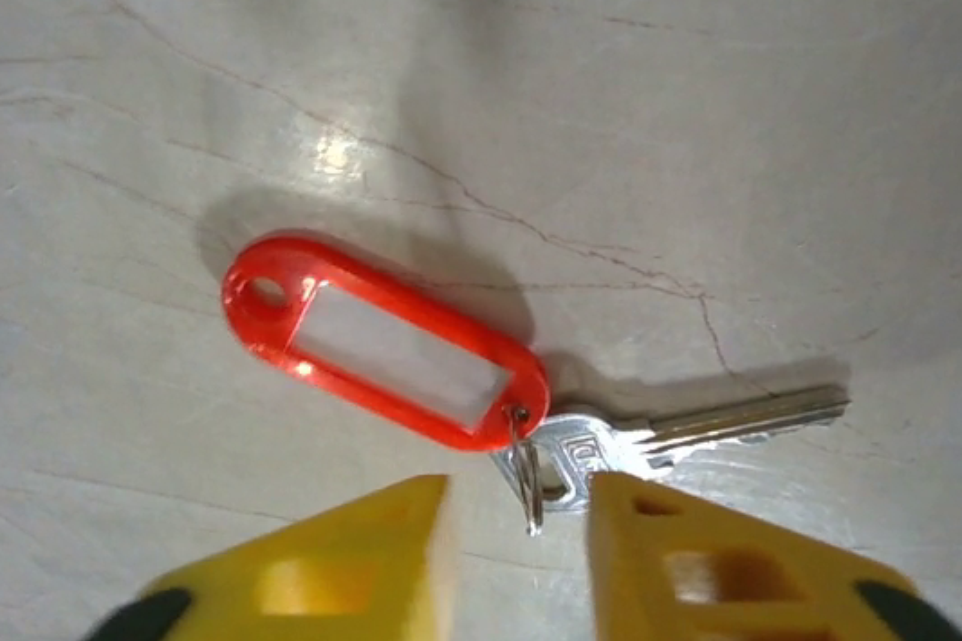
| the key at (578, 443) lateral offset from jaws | right by 0.9 centimetres |
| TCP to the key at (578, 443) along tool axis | 1.7 centimetres |
